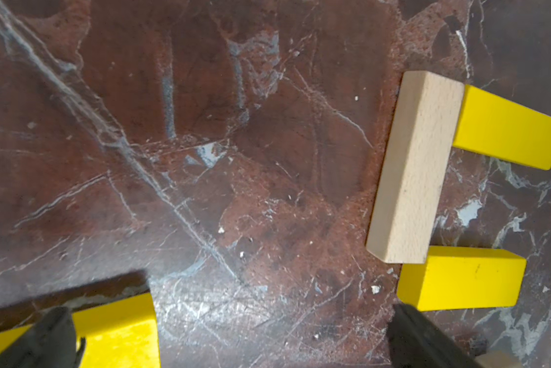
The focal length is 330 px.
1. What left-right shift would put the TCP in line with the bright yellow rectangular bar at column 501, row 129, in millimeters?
right: 148 mm
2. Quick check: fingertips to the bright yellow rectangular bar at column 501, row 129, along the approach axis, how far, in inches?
4.0 in
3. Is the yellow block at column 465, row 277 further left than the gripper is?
nope
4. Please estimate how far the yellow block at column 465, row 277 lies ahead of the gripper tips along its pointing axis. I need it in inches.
2.8 in
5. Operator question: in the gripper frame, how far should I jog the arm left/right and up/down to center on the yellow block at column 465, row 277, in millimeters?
right: 133 mm and down: 64 mm
